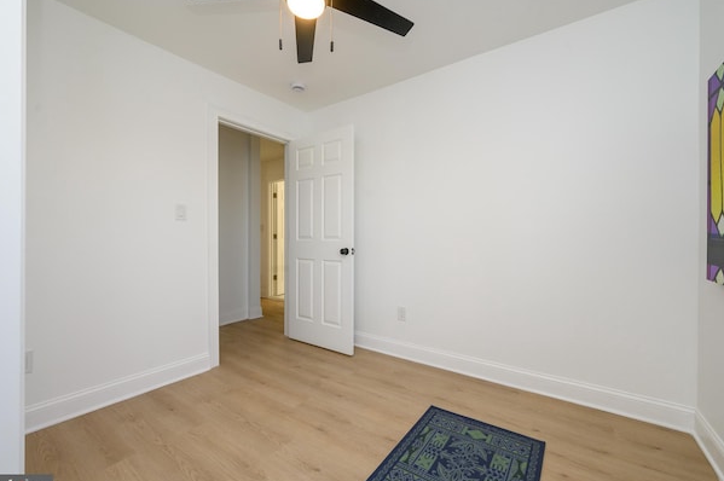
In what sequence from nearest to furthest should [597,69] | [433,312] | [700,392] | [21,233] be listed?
[21,233] → [700,392] → [597,69] → [433,312]

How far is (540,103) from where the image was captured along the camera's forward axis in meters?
2.16

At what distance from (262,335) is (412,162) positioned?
2.43 meters

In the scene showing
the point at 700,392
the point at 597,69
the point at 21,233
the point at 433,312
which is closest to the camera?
the point at 21,233

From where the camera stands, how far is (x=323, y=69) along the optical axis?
2.57m

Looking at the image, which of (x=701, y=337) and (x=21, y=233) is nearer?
(x=21, y=233)

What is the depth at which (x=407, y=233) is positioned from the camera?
9.05 feet

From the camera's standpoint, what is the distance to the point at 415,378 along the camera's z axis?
235 cm

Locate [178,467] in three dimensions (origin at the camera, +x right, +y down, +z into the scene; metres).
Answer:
(-0.87, 1.07, 1.41)

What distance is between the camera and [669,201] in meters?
1.78

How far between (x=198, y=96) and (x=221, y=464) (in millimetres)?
2547

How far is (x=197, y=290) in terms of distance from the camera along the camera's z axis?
96.2 inches

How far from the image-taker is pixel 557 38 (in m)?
2.10

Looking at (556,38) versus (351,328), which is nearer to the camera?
(556,38)

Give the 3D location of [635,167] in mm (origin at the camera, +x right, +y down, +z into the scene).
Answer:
(1628, -435, 1864)

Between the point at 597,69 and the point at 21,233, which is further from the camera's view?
the point at 597,69

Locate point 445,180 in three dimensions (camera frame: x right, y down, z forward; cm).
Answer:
(69, -50, 256)

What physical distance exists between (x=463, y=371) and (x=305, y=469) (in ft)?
4.88

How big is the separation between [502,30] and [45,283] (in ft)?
10.7

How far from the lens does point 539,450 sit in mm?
1554

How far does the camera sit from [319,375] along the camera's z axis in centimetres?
238

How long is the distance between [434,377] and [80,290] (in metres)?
2.49

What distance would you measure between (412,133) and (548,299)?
1.70m
